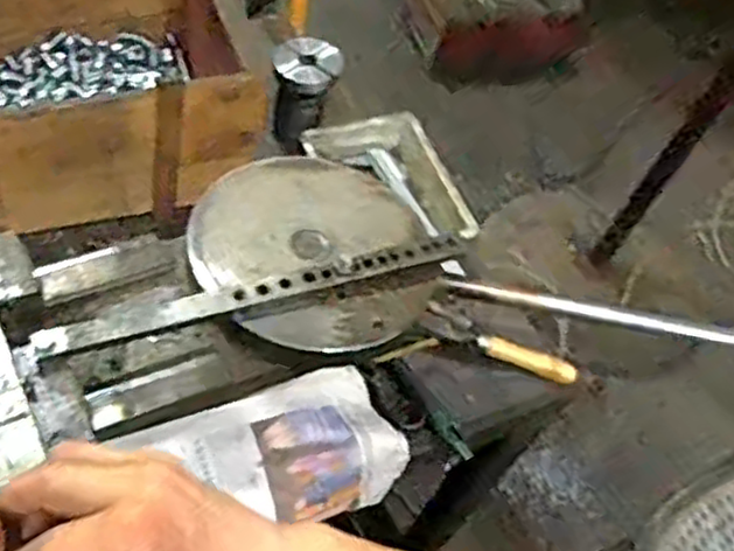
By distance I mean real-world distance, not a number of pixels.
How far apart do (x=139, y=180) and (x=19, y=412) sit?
1.281 ft

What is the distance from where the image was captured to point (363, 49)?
2460 millimetres

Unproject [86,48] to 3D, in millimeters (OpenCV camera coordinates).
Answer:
(-305, -250, 855)

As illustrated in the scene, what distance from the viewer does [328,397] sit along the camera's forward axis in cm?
72.3

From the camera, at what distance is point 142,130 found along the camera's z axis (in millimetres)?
760

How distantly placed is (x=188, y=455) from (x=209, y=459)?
1.7 cm

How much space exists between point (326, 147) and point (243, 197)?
0.24 m

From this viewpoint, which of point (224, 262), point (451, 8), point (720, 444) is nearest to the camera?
point (224, 262)

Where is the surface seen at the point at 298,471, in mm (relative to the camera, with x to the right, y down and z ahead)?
(-58, 158, 662)

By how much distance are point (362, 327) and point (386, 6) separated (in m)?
1.94

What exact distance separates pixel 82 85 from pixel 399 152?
13.77 inches

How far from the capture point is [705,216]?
6.442ft

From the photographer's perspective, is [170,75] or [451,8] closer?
[170,75]

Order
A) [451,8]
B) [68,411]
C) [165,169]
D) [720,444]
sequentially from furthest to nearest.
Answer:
1. [451,8]
2. [720,444]
3. [165,169]
4. [68,411]

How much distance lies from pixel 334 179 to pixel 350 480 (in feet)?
0.81

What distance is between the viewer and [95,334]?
0.53 metres

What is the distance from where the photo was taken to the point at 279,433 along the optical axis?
65.8 centimetres

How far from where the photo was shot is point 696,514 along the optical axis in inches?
31.43

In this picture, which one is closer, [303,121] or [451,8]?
[303,121]

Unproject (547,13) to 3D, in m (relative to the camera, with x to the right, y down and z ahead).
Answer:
(0.428, -0.667, 2.298)

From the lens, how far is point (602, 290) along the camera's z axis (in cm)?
189.4

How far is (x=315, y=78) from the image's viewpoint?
855mm
